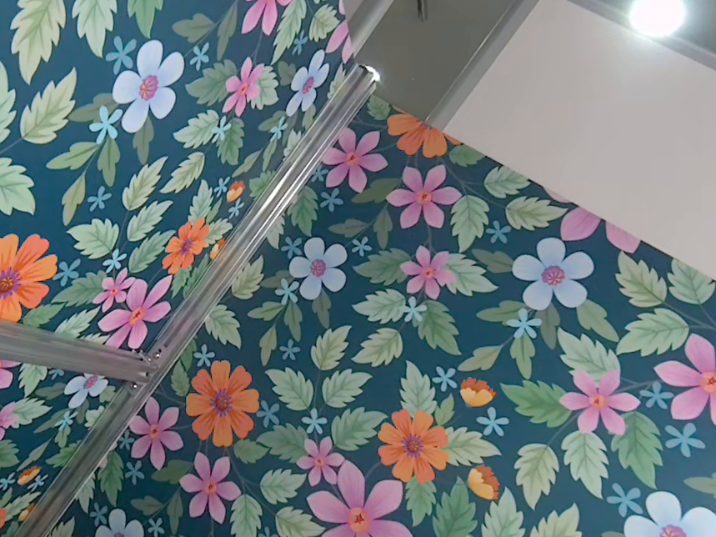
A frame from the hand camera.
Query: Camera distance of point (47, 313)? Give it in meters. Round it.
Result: 0.58 meters
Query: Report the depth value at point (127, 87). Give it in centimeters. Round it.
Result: 51 centimeters
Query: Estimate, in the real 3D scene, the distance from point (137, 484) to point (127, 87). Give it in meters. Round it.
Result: 0.58 meters
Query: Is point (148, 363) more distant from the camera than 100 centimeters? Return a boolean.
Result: false
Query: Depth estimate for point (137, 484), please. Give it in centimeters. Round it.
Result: 81 centimeters
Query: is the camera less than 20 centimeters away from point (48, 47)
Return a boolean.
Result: false
